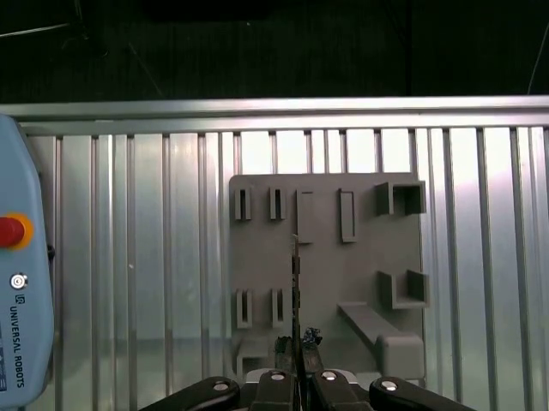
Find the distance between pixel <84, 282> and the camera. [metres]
About 0.367 metres.

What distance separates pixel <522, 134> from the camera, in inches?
About 15.2 inches from the camera.

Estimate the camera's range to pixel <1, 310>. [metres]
Pixel <1, 310> sits about 0.331 metres away.

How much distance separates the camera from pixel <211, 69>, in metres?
Maybe 1.161 metres.

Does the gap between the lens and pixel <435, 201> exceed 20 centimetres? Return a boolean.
True

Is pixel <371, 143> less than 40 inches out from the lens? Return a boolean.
True

